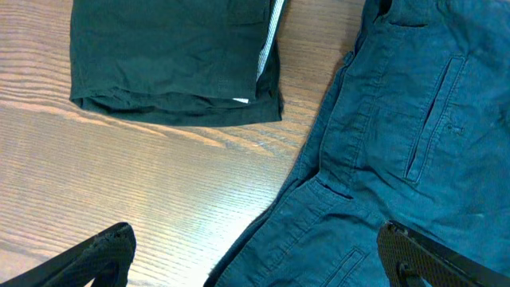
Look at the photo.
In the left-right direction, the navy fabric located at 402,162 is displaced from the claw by 6.4 in to the right.
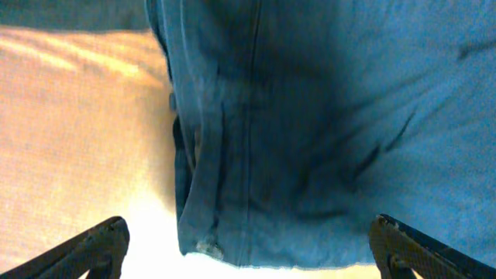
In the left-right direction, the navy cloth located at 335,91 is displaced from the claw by 2.5 in to the right.
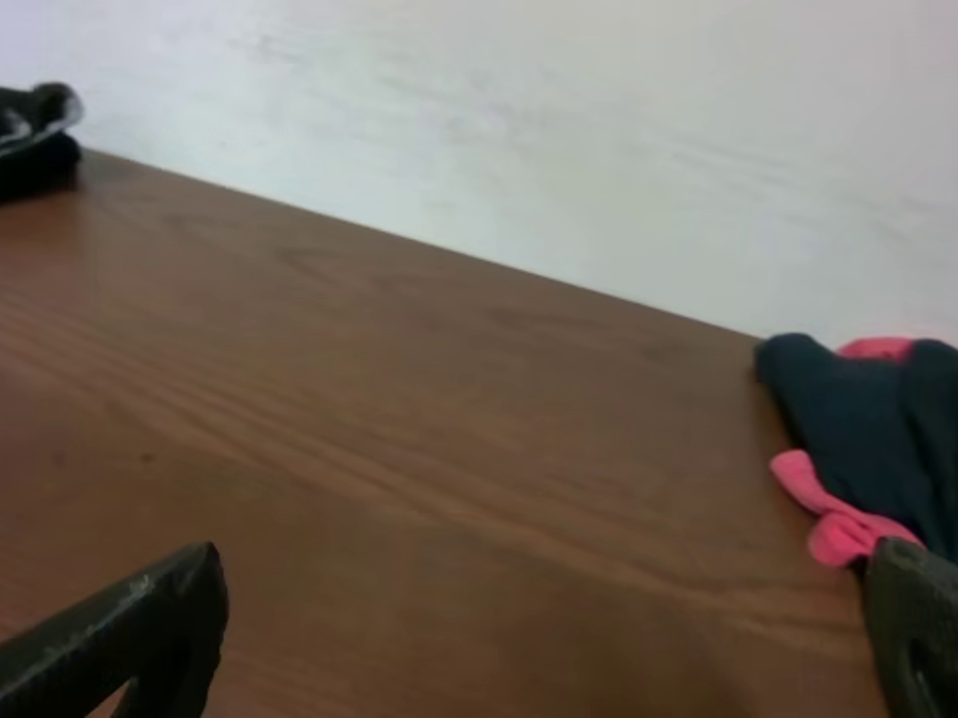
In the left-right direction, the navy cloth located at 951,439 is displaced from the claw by 10.6 in to the right.
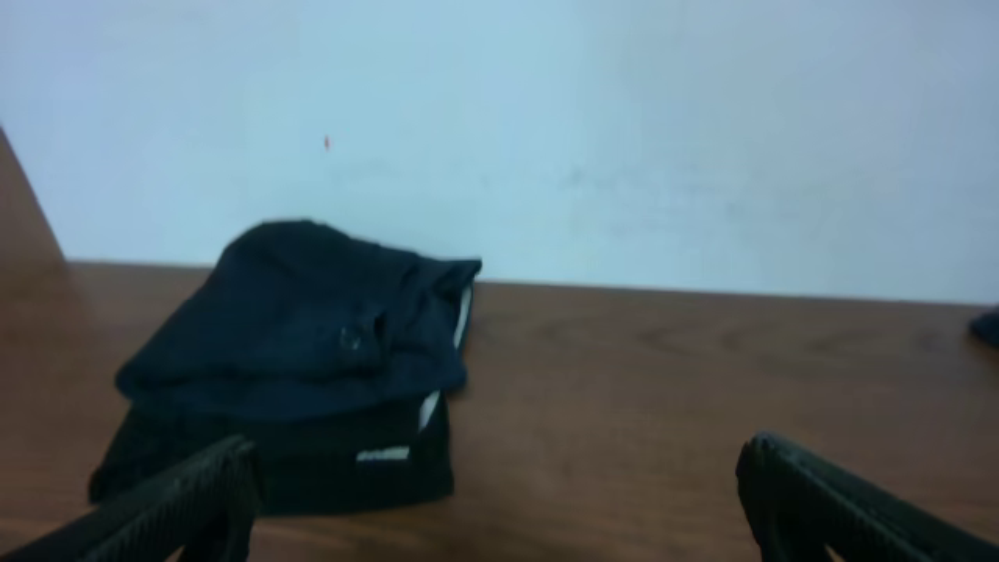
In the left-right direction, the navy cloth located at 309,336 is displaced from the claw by 6.0 in to the left.
